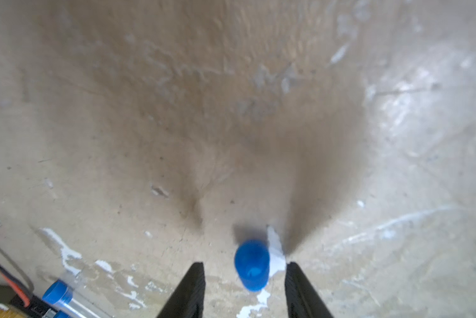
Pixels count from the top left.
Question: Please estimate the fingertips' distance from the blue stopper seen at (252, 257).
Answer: 0.8 centimeters

